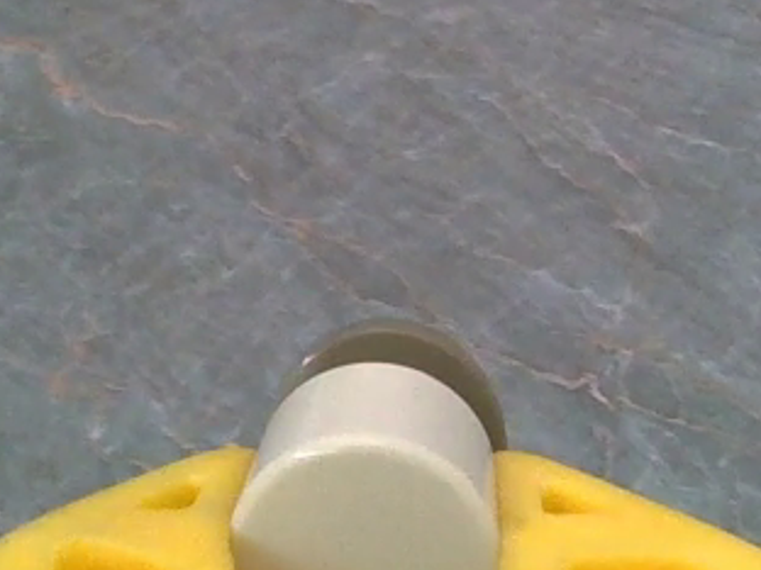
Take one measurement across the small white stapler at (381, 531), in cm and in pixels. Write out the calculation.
Physical size ~ 2.0 cm
Endpoints: (232, 531), (498, 531)
Size in pixels = 498 - 232 = 266 px
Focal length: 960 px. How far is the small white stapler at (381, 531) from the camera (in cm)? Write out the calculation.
Distance from the camera = focal length * physical size / size in pixels = 960 * 2.0 / 266 = 7.2 cm
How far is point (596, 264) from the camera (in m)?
0.331
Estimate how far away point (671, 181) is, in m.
0.354
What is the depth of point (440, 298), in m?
0.330
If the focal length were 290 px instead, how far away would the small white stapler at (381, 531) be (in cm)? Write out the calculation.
Distance from the camera = focal length * physical size / size in pixels = 290 * 2.0 / 266 = 2.2 cm
